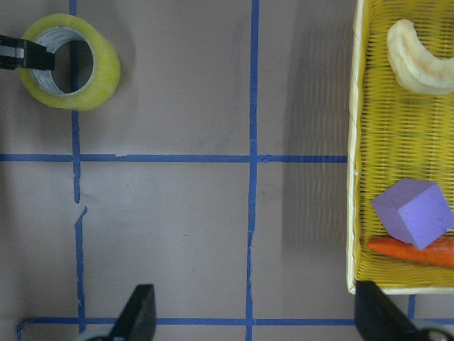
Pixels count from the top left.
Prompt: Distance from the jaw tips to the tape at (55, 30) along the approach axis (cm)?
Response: 25.6 cm

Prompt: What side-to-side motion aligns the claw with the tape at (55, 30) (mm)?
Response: Left: 223 mm

